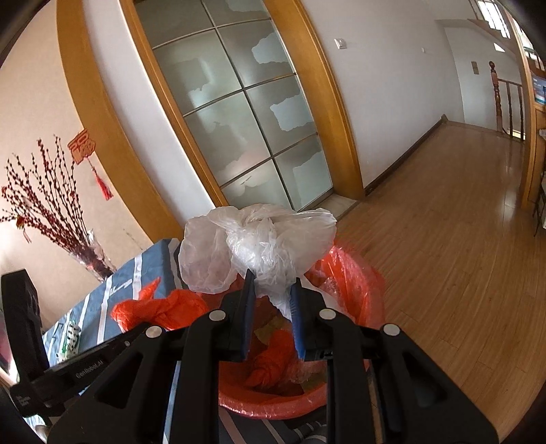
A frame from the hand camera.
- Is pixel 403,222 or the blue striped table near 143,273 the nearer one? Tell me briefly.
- Going with the blue striped table near 143,273.
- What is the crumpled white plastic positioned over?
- It is over the round bin lined with a red bag.
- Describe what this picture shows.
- A black gripper is at a red-lined bin with crumpled white plastic at its top, in a room with a brown wood-look floor, a frosted-glass door and a striped surface holding a decorative branch.
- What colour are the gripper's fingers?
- The gripper's fingers are black.
